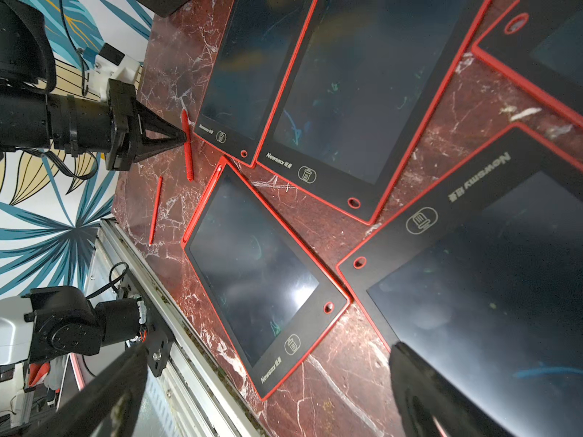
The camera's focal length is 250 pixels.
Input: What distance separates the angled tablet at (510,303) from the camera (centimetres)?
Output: 15.4 cm
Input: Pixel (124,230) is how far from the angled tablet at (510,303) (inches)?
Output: 22.9 in
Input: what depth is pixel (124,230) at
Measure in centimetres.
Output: 48.6 cm
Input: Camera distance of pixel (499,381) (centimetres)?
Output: 15.5 cm
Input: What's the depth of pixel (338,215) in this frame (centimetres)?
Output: 21.9 cm
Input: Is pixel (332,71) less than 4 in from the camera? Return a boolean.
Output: false
